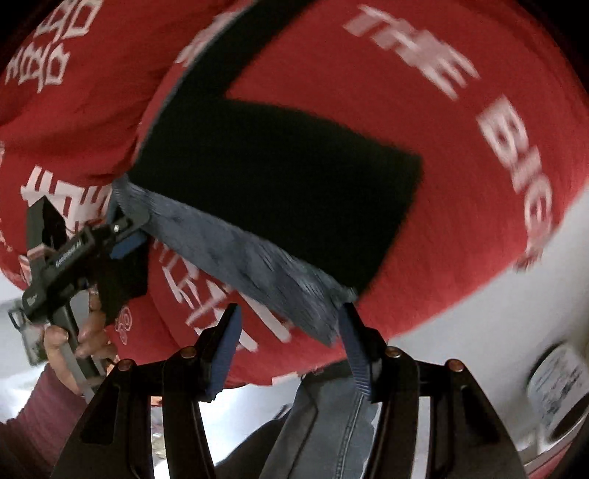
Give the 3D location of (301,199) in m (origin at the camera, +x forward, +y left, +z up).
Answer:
(0.143, -0.008, 0.034)

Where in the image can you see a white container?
[559, 390]

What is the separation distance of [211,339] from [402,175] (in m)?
0.132

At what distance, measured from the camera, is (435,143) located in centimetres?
10.5

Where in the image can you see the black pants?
(280, 188)

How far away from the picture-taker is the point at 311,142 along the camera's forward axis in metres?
0.137

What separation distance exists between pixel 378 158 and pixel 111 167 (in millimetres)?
533

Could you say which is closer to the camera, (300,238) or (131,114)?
(300,238)

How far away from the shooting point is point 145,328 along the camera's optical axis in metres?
0.343

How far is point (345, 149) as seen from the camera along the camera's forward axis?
0.420ft

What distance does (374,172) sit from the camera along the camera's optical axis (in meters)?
0.122

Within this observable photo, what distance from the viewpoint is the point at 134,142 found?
1.199 feet

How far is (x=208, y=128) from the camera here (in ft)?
0.588

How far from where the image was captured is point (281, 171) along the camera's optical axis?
0.149m

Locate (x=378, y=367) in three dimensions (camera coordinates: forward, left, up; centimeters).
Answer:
(6.8, -3.2, -4.0)

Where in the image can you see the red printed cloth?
(454, 163)

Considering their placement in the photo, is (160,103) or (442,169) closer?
(442,169)

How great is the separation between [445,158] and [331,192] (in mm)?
78

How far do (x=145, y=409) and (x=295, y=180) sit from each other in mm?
148

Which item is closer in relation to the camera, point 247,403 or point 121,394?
point 121,394
